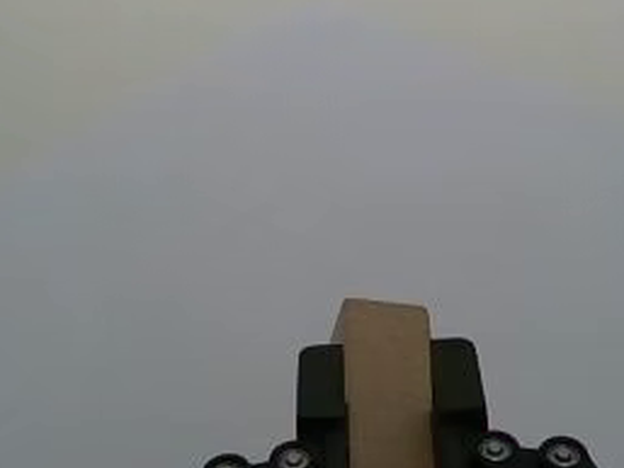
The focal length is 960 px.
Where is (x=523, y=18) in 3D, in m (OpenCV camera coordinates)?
(0.090, -0.092, 0.396)

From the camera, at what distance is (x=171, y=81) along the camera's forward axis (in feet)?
1.110

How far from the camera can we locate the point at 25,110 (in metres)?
0.318

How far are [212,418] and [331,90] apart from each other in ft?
0.475

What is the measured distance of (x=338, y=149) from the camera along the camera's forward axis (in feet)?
1.045

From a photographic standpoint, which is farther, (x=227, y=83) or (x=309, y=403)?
(x=227, y=83)

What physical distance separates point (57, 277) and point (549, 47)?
22.0 centimetres

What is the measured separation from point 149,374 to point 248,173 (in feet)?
0.273

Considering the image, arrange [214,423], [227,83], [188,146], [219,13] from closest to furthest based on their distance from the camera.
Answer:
[214,423] → [188,146] → [227,83] → [219,13]

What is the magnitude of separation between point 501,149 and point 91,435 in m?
0.167

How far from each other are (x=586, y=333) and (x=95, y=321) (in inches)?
5.25

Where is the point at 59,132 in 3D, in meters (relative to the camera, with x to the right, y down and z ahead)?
(-0.082, -0.034, 0.313)

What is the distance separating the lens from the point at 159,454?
22.9cm

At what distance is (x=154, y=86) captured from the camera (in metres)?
0.335

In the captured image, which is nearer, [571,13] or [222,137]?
[222,137]

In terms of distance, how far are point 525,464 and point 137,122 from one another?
208 millimetres

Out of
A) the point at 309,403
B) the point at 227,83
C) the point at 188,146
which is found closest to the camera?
the point at 309,403

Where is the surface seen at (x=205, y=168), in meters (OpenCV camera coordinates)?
(-0.034, -0.021, 0.305)

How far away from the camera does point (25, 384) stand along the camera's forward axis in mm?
240

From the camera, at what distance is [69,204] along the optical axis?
288 millimetres

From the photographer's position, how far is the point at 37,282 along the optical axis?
265mm

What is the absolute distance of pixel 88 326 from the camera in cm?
25.5
